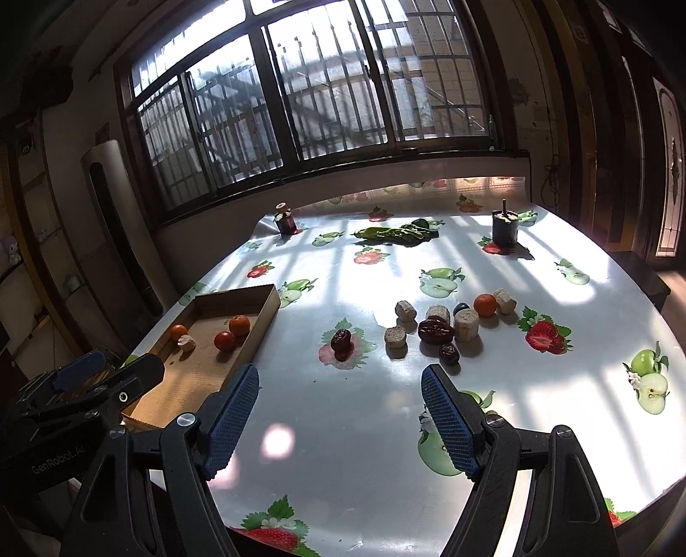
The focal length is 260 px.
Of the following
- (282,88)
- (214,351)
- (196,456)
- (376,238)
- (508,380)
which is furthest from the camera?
(282,88)

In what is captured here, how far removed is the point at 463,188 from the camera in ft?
2.139

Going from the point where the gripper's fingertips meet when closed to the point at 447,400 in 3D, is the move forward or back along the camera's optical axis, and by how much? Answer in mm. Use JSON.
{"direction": "back", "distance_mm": 43}

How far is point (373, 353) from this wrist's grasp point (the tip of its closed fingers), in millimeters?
187

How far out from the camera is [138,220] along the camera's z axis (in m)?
1.511

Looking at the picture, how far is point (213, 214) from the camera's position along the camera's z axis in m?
1.584

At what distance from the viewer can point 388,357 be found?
0.973 feet

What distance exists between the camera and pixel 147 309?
172.7 centimetres

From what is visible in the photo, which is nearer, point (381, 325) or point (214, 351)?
point (381, 325)

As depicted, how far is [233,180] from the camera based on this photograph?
1.596 meters

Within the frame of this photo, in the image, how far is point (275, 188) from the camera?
1415 mm

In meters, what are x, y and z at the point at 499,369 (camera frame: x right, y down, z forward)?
(0.172, 0.079, 0.237)

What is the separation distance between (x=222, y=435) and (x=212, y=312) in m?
0.460

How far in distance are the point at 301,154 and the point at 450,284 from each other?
1400 mm

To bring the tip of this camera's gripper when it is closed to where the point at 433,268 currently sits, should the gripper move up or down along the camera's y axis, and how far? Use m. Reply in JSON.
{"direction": "up", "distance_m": 0.084}

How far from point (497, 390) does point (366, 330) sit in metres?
0.185

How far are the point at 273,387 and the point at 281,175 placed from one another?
1493 millimetres

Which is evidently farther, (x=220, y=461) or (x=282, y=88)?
(x=282, y=88)

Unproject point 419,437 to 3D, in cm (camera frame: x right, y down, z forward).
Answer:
(7.2, 12.8, 20.6)

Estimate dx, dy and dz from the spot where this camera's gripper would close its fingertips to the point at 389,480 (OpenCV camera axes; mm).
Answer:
(41, 118, 48)

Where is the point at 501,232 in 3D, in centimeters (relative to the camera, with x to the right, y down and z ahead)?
(31.9, -12.4, 43.5)

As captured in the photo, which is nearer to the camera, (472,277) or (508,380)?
(508,380)

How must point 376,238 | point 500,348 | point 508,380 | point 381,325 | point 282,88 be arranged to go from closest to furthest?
point 508,380, point 500,348, point 381,325, point 376,238, point 282,88

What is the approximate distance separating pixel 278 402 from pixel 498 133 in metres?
1.532

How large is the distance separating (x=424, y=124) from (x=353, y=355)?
4.583 ft

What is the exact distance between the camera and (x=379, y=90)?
1089 mm

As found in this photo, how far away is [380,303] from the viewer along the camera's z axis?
0.389m
